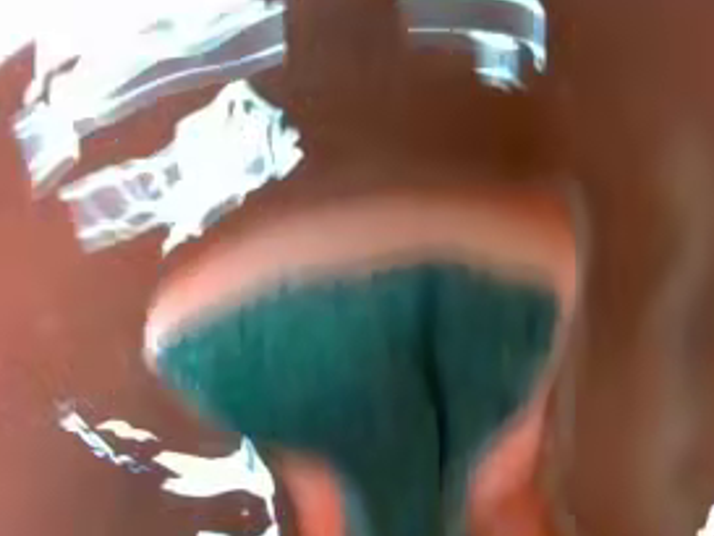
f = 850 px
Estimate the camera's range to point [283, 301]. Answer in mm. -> 87 mm
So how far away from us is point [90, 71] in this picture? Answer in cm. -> 10.9 cm
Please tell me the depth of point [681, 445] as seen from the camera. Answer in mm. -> 114 mm
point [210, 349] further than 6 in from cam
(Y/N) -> N
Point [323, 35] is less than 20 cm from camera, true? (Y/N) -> Y
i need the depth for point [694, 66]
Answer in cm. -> 10.5 cm
